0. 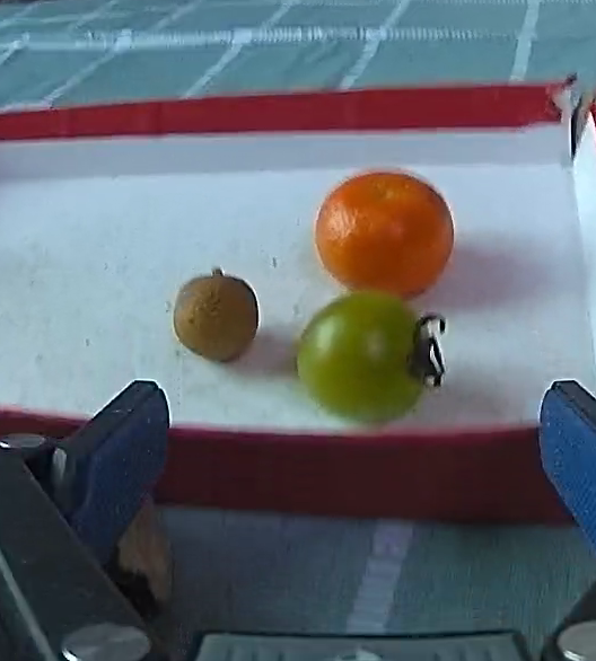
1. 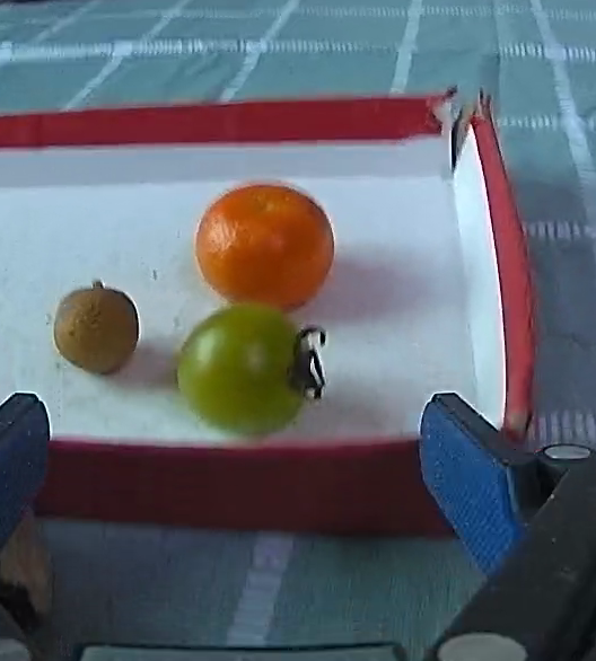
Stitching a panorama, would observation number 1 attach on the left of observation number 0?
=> no
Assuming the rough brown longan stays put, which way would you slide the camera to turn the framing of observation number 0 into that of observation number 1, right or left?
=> right
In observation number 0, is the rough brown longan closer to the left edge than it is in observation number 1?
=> no
